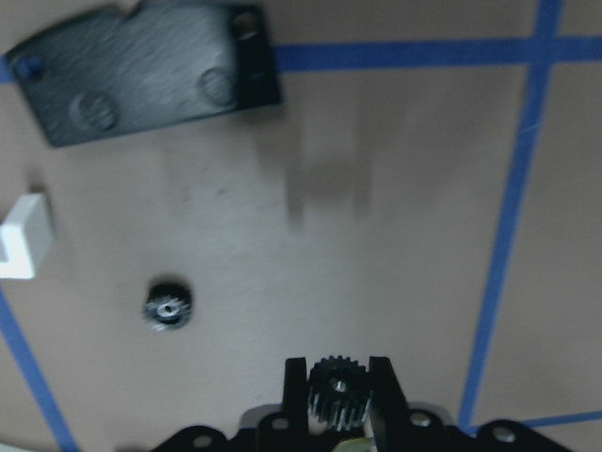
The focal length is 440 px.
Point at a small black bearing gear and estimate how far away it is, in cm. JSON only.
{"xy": [338, 388], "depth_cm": 13.4}
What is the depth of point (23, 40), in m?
0.150
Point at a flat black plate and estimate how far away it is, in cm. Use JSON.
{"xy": [141, 80], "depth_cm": 15.1}
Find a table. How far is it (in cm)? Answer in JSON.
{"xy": [376, 254], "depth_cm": 21.1}
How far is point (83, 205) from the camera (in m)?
0.183
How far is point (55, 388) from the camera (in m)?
0.231
